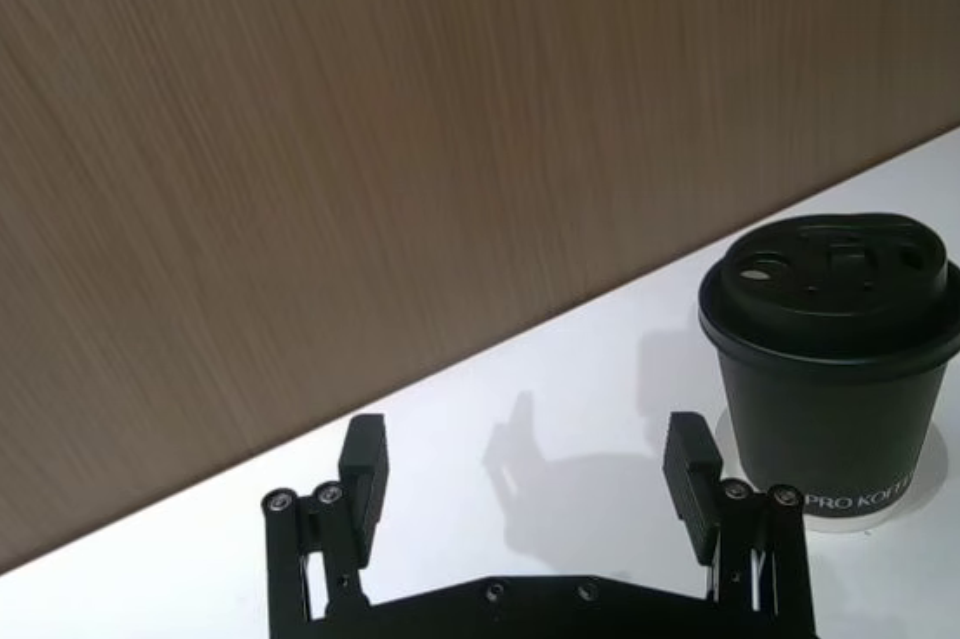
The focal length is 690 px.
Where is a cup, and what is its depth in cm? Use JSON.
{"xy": [837, 362], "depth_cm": 20.4}
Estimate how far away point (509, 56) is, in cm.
36.9
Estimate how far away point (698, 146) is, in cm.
45.3
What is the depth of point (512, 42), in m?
0.367
